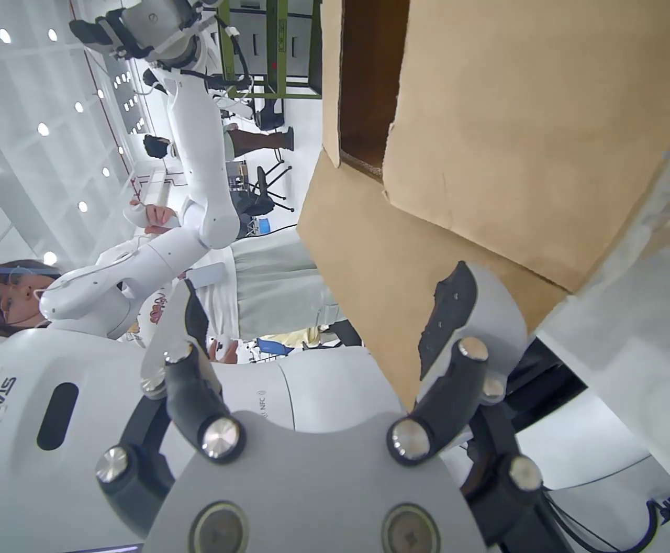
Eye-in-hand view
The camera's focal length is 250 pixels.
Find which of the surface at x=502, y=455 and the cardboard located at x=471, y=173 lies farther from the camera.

Out of the surface at x=502, y=455 and the cardboard located at x=471, y=173, the one further from the camera is the cardboard located at x=471, y=173.

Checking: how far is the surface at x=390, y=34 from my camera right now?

The estimated depth of the surface at x=390, y=34 from the camera is 250 millimeters.

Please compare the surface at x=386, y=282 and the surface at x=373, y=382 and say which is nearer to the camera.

Checking the surface at x=386, y=282 against the surface at x=373, y=382, the one with less depth is the surface at x=386, y=282.

